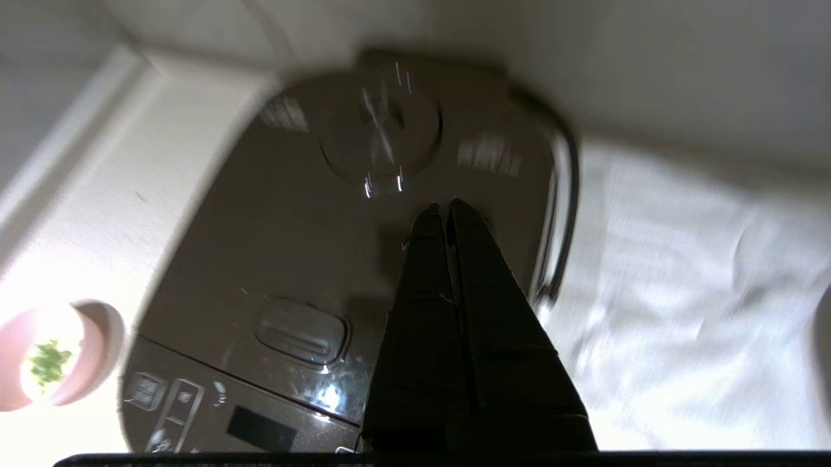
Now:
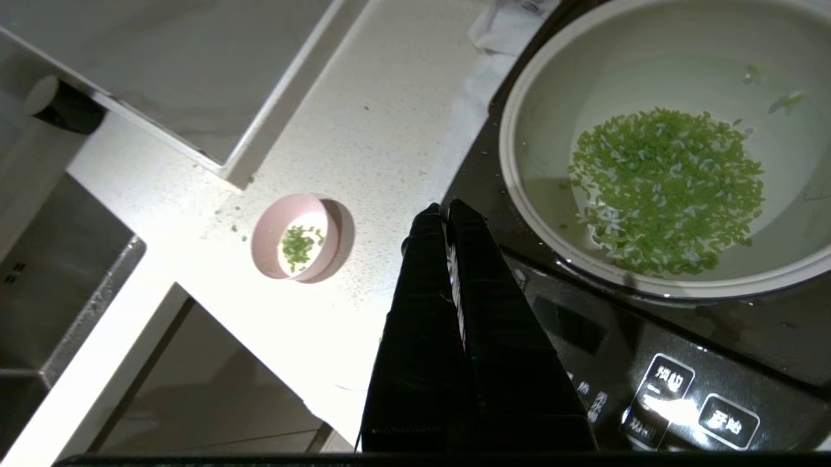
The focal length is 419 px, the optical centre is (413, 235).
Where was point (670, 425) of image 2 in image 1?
out of view
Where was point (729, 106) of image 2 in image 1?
hidden
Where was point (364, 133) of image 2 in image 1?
[138, 225]
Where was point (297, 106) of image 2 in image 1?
[58, 197]
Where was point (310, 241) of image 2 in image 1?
[68, 355]
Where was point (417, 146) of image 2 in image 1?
hidden
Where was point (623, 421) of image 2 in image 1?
out of view
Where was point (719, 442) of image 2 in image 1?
out of view
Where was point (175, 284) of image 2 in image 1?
out of view
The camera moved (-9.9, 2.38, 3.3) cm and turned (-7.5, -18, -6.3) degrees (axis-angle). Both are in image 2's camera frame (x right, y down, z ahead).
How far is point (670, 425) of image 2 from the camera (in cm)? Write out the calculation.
In image 1: out of view, so can't triangulate
Estimated depth ≈ 19.9 cm
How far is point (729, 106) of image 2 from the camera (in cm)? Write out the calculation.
In image 1: hidden, so can't triangulate
Estimated depth ≈ 33.4 cm
